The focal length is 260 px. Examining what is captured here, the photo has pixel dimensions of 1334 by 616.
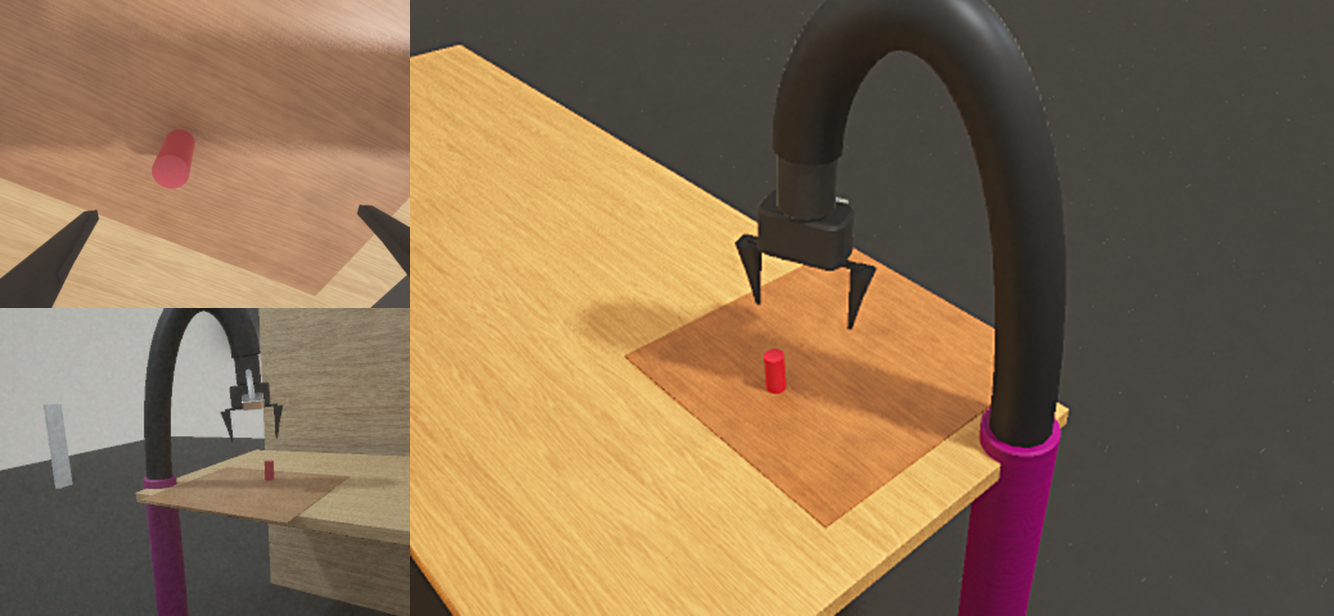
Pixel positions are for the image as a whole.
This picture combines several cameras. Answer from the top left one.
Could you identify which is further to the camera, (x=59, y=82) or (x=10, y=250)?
(x=10, y=250)

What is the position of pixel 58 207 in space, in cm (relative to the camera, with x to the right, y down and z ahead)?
(-13.9, 5.0, 24.8)

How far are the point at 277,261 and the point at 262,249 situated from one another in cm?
2.2

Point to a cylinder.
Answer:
(174, 160)

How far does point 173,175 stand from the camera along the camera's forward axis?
0.556ft

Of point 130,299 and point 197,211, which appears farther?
point 130,299

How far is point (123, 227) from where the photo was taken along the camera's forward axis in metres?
0.255

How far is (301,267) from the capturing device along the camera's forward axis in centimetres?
26.5

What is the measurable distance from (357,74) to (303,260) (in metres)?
0.179

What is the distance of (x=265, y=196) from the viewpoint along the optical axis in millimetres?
232

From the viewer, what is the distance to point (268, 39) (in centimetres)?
18.0

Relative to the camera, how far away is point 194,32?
0.589 ft

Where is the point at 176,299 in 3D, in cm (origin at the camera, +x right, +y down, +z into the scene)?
(-3.2, 16.5, 29.5)

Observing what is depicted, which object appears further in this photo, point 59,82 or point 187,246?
point 187,246

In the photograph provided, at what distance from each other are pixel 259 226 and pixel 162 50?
0.571ft

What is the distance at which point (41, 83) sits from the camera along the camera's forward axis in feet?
0.649

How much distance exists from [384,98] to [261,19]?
108 mm

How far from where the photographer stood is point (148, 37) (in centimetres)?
18.2
